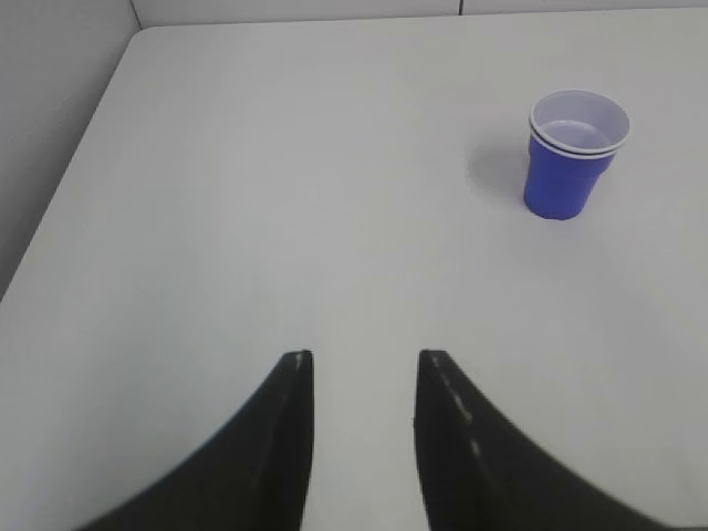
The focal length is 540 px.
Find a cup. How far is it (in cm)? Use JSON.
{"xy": [579, 126], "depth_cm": 44.2}
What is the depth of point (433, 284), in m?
0.427
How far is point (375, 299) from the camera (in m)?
0.420
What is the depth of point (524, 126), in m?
0.540
